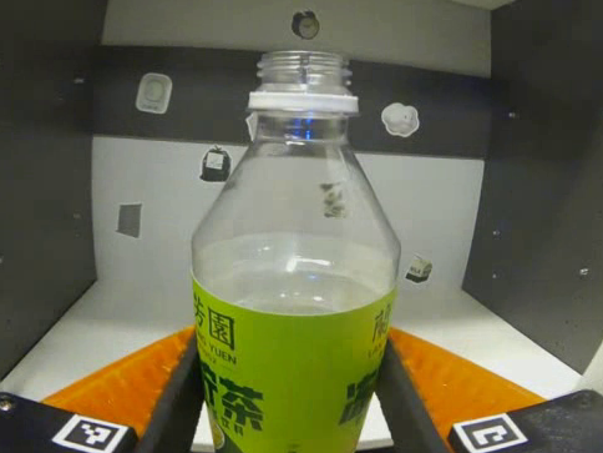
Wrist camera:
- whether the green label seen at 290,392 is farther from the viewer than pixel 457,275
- no
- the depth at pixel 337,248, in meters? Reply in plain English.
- Pixel 337,248 sits 0.104 m from the camera.
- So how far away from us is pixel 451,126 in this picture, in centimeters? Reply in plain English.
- The camera sees pixel 451,126 at a depth of 45.1 cm.
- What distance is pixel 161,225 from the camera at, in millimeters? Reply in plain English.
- The distance between the lens and pixel 161,225 is 443 mm.
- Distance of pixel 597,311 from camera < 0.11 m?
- no
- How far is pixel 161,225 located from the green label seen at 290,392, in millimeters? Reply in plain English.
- As the crow flies, pixel 161,225 to the green label seen at 290,392 is 376 mm.
